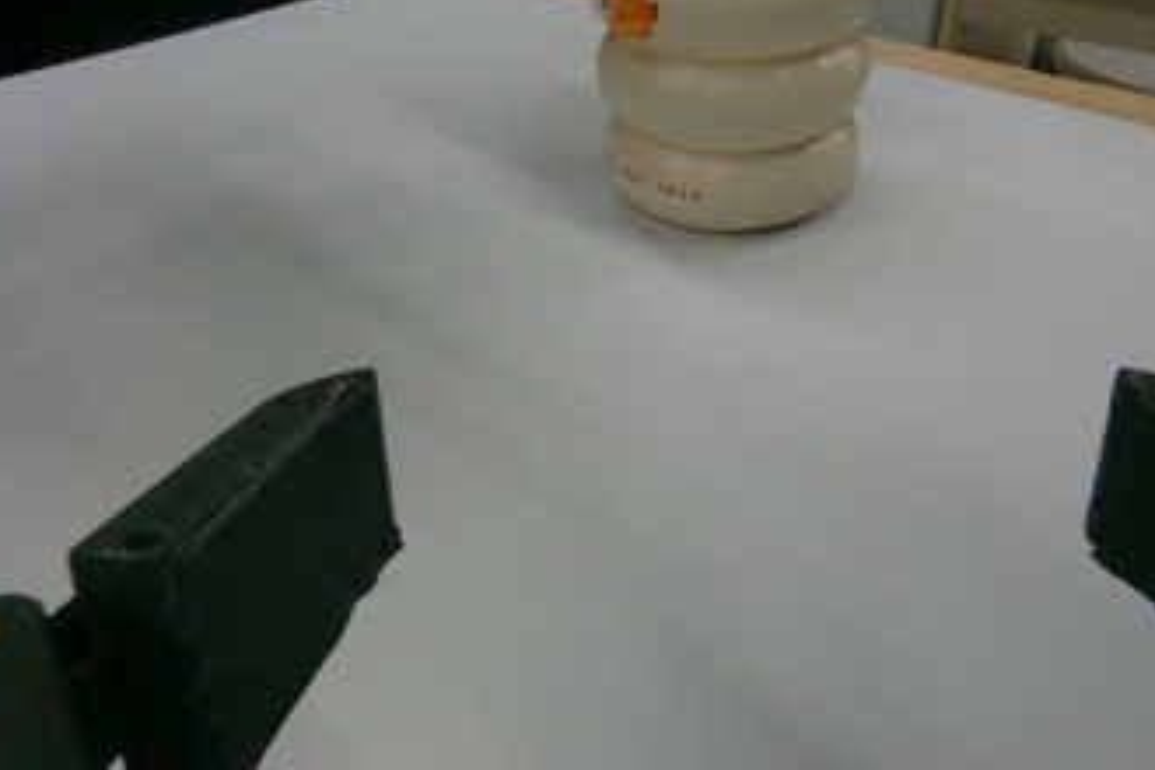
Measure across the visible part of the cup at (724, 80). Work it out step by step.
Actual size ≈ 9.5 cm
Opposite edges: (600, 80), (866, 80)
Size in the image = 866 - 600 = 266 px
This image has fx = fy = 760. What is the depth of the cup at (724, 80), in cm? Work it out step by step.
Distance from the camera = focal length * actual size / size in the image = 760 * 9.5 / 266 = 27.1 cm
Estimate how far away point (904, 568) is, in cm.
17.8
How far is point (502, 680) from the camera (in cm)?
16.0
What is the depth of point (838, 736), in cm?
14.9
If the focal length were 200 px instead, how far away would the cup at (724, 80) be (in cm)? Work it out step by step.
Distance from the camera = focal length * actual size / size in the image = 200 * 9.5 / 266 = 7.1 cm
